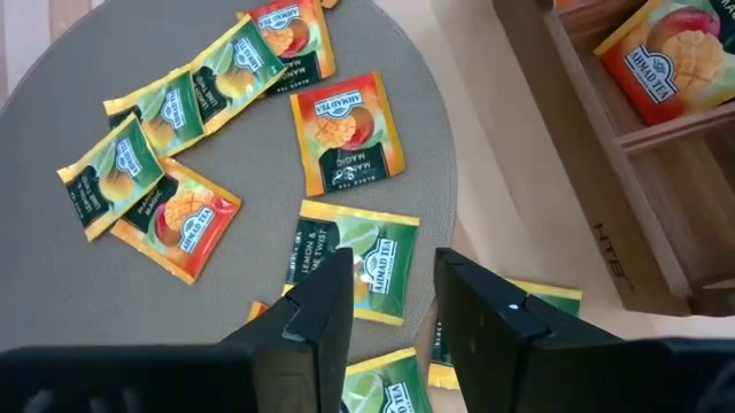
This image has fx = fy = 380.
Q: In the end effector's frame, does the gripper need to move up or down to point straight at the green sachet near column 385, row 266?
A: You'd move down.
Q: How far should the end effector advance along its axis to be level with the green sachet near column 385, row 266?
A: Still 99 mm.
